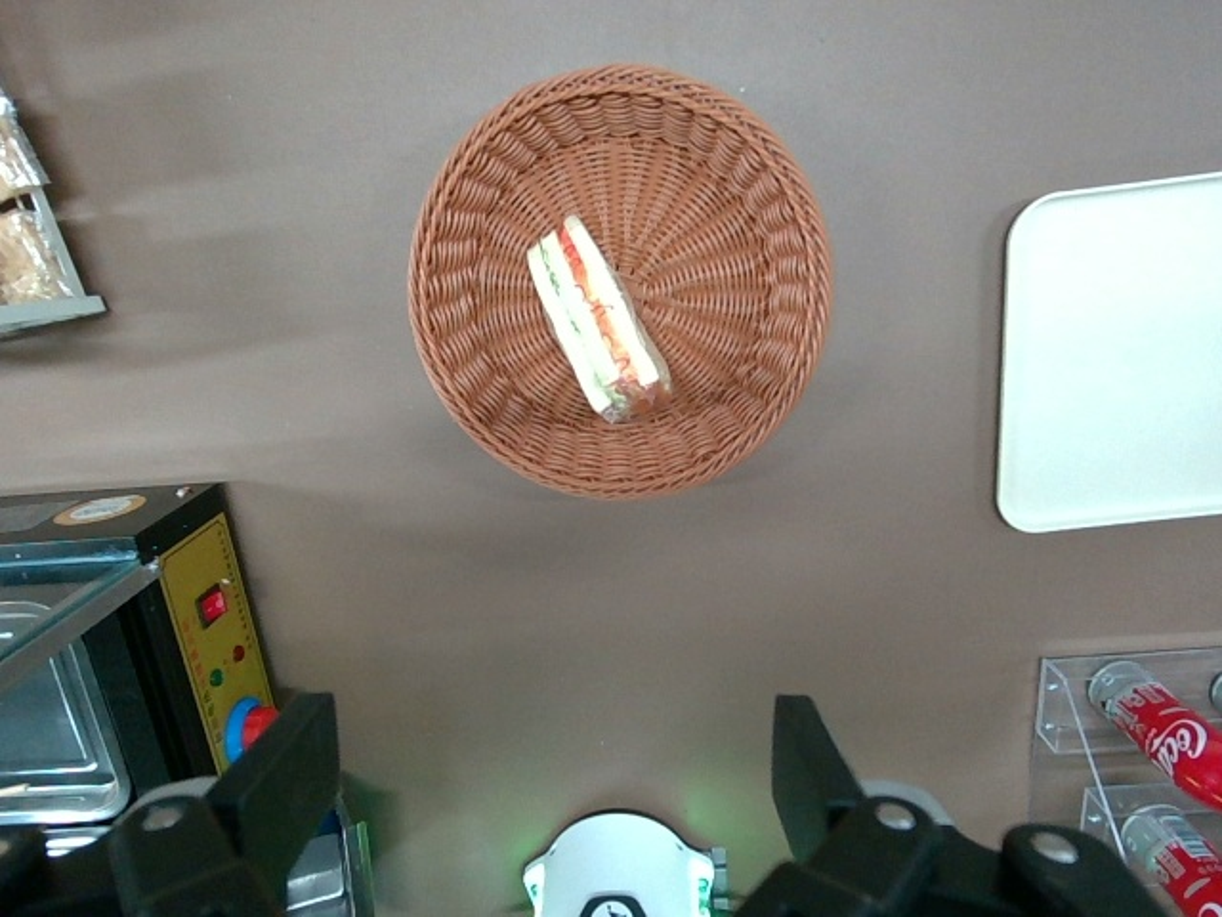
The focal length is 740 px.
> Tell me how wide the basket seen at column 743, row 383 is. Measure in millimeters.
290 millimeters
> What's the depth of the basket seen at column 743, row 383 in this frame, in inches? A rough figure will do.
22 inches
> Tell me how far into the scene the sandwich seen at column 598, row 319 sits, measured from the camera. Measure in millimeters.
483 millimeters
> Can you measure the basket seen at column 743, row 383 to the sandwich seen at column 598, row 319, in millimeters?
134 millimeters
